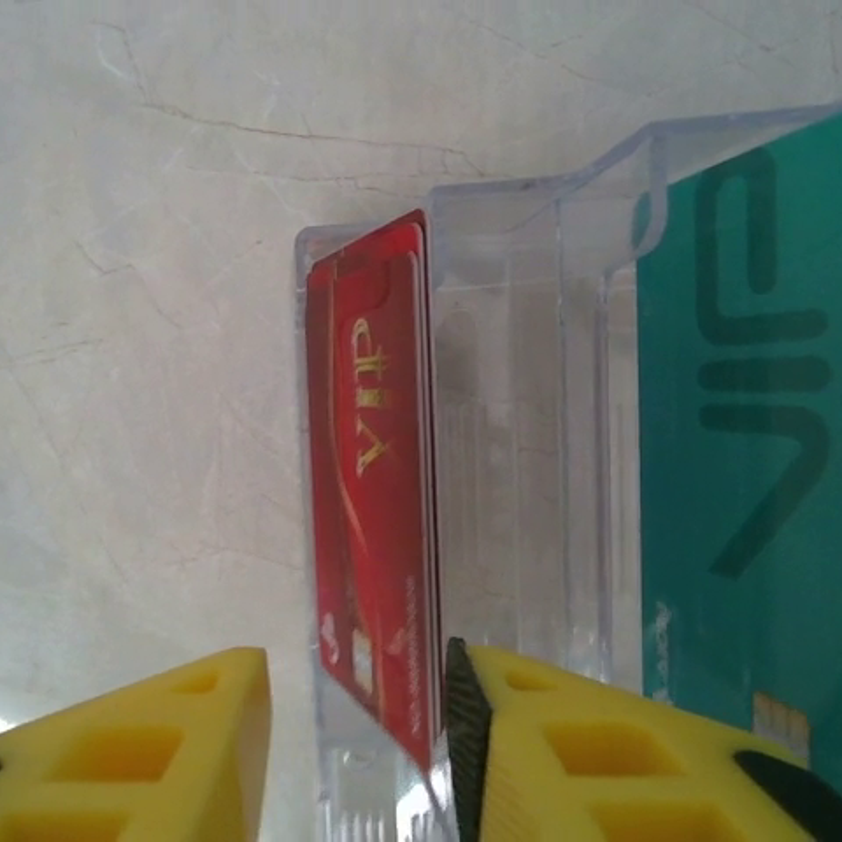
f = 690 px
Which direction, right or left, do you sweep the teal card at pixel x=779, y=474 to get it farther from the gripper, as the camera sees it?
right

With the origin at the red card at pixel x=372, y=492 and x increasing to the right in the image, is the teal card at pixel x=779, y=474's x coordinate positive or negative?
positive

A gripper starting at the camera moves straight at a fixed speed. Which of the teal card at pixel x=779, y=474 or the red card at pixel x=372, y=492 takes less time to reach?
the teal card

